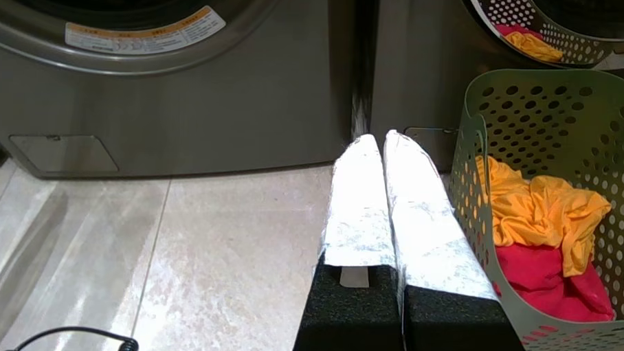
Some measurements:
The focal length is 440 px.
How far is it from point (183, 144) over to the mustard yellow-orange cloth garment at (541, 209)?
637 mm

Can you tell if point (140, 20) is more than 360 mm away from the camera? Write 1 for yes and 0 for no.
1

Is the mustard yellow-orange cloth garment at (541, 209) less than 2000 mm from the camera? Write 1 for yes and 0 for no.
1

When you look at this photo, can you tell me which of the two, point (98, 312) or point (130, 188), is positioned farther away from the camera that took it?
point (130, 188)

need distance point (130, 188) to point (596, 152)
880 mm

Which of the two, point (596, 152) or point (183, 144), is further from the camera?
point (183, 144)

At what distance from the camera does point (532, 254) appear?
658 mm

